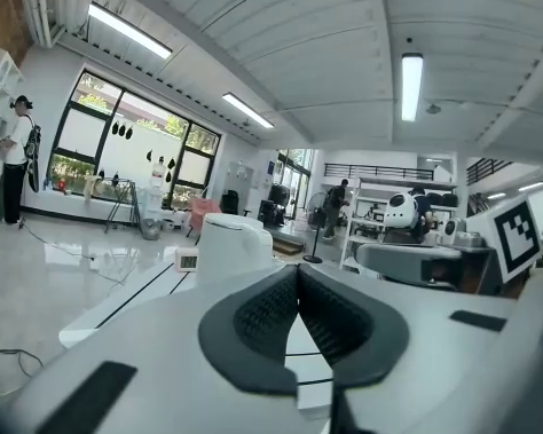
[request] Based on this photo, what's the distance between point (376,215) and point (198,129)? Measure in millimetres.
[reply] 4437 millimetres
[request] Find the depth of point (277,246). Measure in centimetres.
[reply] 382.5 centimetres
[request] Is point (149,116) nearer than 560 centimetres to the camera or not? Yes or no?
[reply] yes
